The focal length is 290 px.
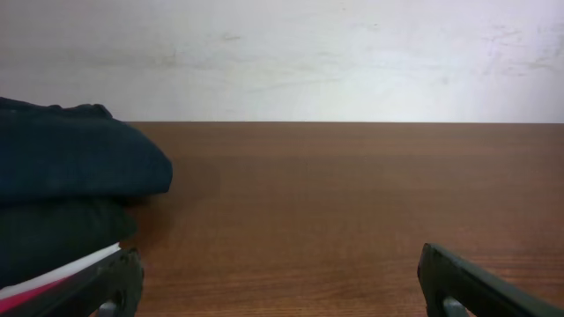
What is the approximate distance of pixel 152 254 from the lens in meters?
0.306

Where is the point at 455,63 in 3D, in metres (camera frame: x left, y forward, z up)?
(-0.360, 0.595, 0.200)

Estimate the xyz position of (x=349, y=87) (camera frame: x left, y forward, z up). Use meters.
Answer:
(-0.139, 0.604, 0.151)

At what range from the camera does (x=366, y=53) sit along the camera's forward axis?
572mm

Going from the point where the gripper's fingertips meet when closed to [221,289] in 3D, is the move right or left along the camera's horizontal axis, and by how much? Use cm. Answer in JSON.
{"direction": "left", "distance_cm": 5.8}

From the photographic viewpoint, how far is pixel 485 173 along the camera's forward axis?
47.4cm

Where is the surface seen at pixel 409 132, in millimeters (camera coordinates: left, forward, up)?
(-268, 608, 57)

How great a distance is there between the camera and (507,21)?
561 millimetres

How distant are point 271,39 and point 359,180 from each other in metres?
0.316

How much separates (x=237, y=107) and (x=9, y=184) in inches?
17.01

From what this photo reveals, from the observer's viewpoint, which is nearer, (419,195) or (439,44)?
(419,195)

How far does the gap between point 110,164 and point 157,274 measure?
118 mm

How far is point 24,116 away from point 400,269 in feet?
1.274

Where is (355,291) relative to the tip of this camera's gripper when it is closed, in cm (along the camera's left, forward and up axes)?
(-7.1, 18.1, -9.5)

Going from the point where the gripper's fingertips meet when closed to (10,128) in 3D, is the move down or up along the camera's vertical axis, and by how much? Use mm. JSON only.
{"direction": "up", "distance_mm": 59}

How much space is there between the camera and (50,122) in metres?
0.261

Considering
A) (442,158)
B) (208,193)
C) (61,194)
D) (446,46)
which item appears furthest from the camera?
(446,46)

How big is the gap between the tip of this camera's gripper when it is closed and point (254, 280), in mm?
208

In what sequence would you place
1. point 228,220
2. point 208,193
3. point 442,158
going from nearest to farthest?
point 228,220 → point 208,193 → point 442,158

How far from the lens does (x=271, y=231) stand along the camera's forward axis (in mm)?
343

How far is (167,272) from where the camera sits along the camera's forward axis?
0.941 feet

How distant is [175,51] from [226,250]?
410 mm

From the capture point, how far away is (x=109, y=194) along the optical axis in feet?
0.902

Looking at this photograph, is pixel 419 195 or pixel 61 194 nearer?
pixel 61 194

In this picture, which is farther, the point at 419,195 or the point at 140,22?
the point at 140,22

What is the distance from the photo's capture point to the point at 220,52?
55.2 centimetres

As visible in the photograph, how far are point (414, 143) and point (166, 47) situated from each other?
0.514 m
